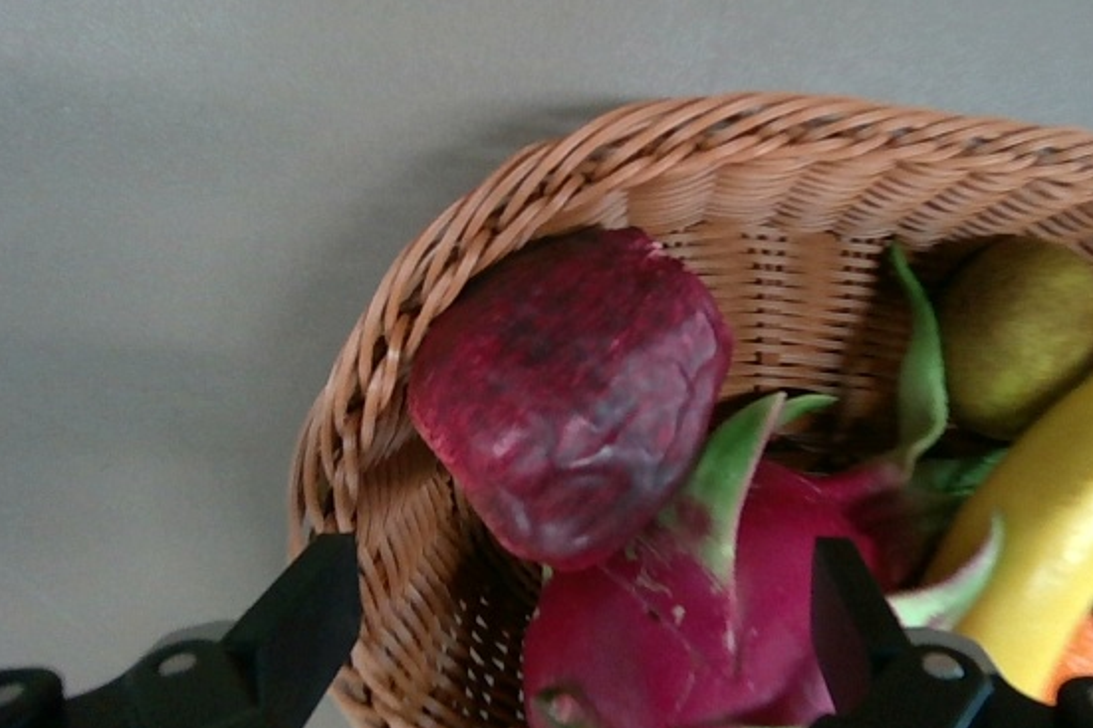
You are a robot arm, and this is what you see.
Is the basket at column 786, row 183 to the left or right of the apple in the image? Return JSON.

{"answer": "right"}

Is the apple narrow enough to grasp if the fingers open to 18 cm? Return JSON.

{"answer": true}

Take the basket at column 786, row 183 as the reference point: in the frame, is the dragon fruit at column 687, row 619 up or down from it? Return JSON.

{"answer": "down"}

